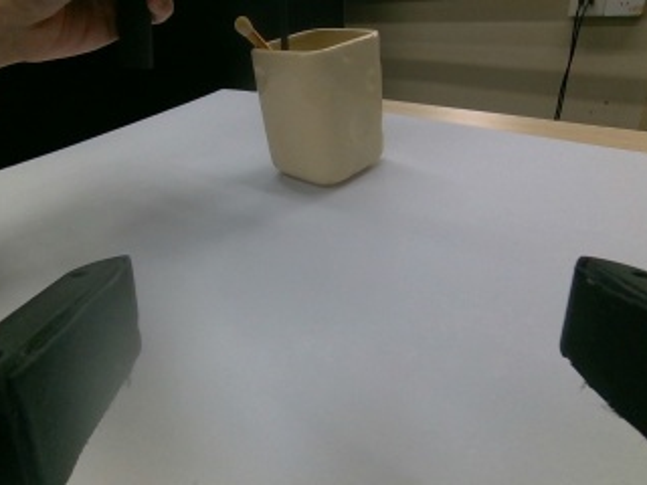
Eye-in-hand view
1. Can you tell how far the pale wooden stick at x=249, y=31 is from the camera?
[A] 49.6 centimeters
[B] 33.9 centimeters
B
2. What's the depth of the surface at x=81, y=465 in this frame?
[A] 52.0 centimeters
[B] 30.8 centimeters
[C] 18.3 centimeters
C
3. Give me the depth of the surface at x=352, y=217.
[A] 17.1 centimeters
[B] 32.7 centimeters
B
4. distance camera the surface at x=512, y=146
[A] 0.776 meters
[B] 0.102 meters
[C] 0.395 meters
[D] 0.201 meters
C
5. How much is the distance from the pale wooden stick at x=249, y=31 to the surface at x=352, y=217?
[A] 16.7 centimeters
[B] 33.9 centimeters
A
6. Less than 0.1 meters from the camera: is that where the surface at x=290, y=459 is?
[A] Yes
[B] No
B
